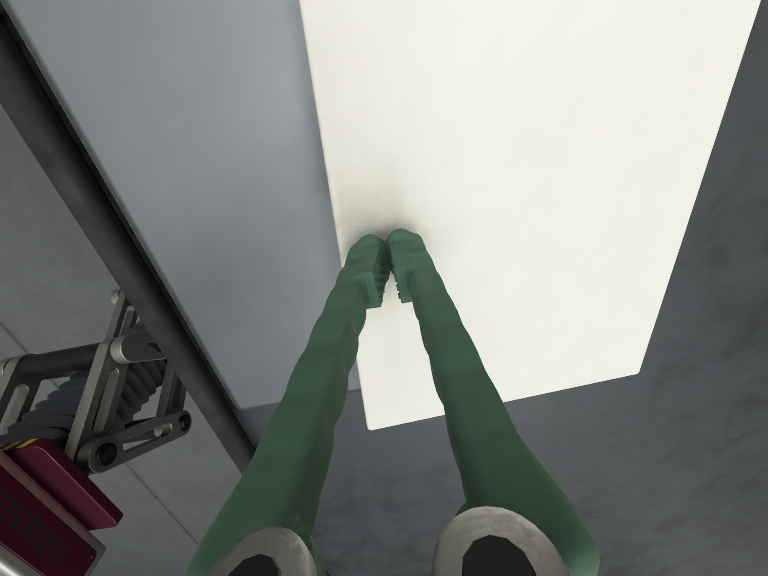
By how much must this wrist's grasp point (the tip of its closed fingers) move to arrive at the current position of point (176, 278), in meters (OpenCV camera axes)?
(-0.136, 0.011, 0.039)

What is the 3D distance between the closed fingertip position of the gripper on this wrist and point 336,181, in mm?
45

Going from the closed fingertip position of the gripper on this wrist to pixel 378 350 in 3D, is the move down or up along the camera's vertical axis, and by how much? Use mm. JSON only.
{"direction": "down", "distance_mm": 56}

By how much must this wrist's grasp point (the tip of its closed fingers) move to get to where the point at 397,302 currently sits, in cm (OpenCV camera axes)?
(0.6, 2.6, 2.0)

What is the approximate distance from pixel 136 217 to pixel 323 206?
0.111 m

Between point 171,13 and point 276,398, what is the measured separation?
242 millimetres

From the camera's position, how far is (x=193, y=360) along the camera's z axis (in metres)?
0.382

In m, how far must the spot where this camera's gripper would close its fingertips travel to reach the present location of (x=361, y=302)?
0.050

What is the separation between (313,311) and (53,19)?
18.9cm

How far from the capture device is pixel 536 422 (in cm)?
46.8

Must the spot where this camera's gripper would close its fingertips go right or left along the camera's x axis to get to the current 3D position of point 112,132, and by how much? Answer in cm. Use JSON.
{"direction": "left", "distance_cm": 14.5}

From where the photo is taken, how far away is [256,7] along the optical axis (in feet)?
0.491

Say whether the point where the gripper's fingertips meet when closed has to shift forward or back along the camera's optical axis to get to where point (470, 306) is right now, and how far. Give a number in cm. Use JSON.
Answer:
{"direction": "forward", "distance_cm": 3.1}

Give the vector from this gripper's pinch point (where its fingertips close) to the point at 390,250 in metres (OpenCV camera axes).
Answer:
(0.001, -0.001, -0.018)

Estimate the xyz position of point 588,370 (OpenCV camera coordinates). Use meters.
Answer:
(0.155, 0.063, 0.247)

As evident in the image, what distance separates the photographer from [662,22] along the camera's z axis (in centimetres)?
15.4

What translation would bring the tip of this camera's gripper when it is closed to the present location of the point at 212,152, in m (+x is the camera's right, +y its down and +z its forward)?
(-0.095, -0.056, 0.005)

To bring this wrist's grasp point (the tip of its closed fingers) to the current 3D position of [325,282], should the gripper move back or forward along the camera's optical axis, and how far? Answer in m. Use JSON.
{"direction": "forward", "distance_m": 0.042}

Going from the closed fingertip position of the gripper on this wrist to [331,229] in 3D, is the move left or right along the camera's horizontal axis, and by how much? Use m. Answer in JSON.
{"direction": "left", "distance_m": 0.034}

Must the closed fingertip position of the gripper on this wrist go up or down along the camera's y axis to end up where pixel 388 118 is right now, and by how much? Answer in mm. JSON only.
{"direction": "up", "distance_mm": 61}
